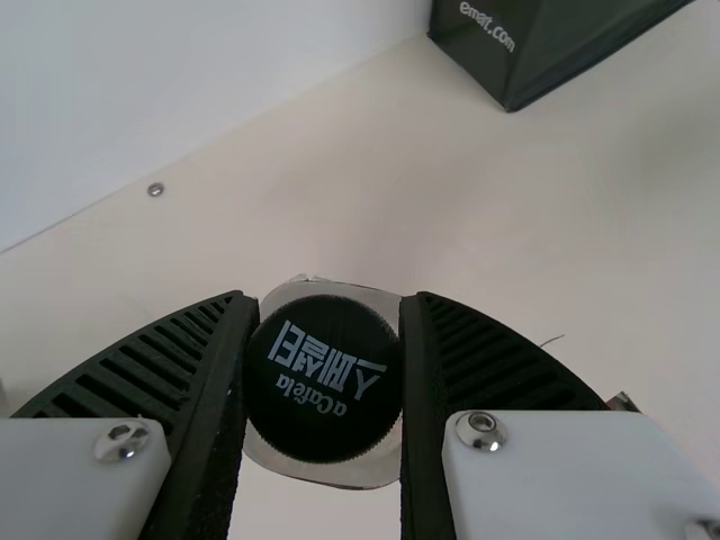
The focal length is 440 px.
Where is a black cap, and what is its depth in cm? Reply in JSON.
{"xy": [323, 370], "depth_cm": 10.0}
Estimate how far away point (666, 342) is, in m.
0.33
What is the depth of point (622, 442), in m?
0.07
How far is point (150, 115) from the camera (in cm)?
35.8
